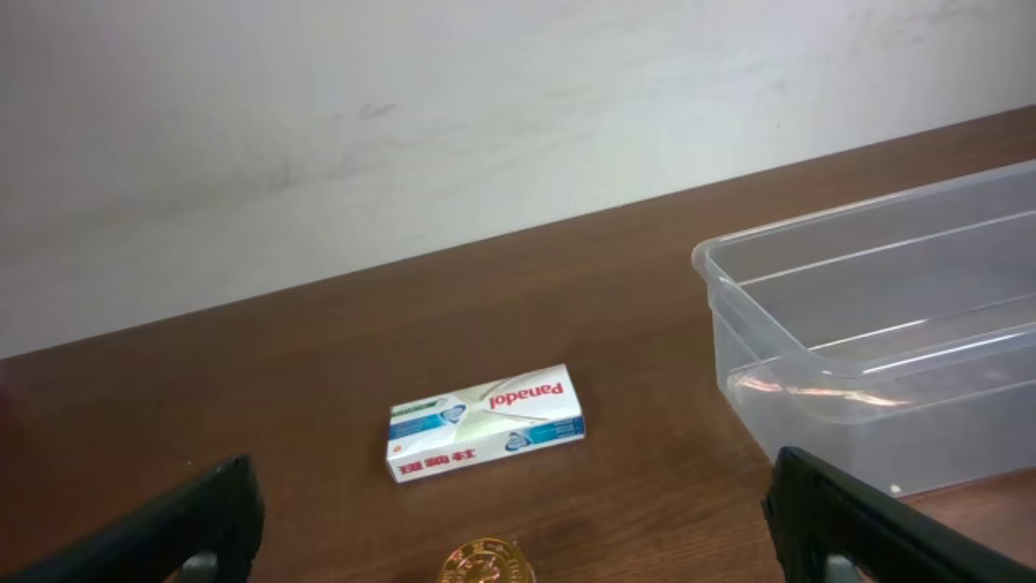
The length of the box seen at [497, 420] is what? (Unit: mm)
122 millimeters
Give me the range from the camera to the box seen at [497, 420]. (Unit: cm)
32.7 centimeters
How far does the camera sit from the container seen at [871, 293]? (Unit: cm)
33.2 centimeters
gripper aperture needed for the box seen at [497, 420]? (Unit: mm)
47 millimeters
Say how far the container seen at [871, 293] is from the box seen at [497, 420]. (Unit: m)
0.250 meters
